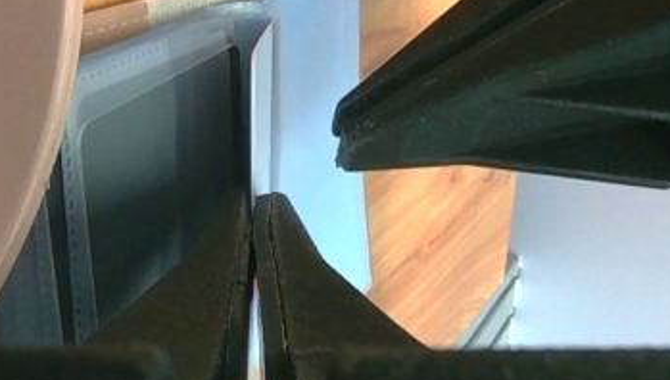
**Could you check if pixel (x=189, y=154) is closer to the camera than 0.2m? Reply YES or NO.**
YES

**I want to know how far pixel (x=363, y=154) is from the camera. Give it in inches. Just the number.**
7.1

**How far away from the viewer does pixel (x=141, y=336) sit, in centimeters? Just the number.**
8.4

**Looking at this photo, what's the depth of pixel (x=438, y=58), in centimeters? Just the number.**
17.2

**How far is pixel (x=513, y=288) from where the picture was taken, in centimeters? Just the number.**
61.4

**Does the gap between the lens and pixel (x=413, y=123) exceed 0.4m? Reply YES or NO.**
NO

